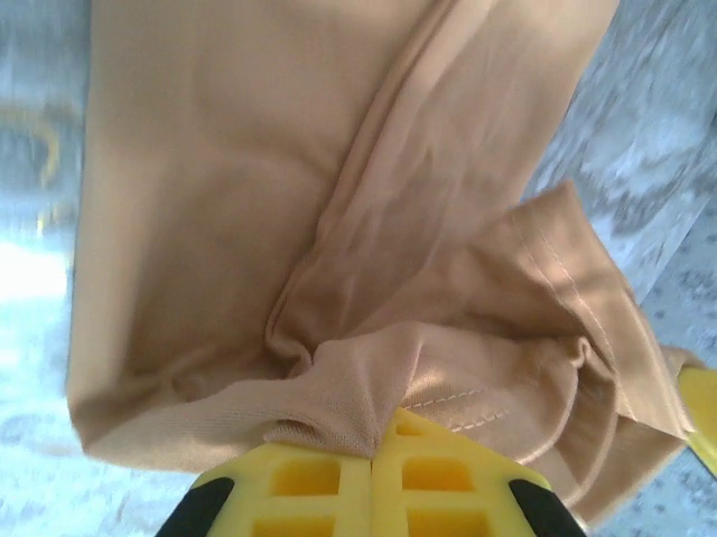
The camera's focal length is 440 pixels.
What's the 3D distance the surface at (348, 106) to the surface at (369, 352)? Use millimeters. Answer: 96 millimeters
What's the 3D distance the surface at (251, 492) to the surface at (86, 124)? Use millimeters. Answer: 100 millimeters
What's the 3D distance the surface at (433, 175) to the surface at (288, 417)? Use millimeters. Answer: 143 millimeters
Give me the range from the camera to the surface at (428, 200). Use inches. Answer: 7.9 inches
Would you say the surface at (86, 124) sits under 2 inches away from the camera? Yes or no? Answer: No
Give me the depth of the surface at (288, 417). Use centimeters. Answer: 7.7 centimeters
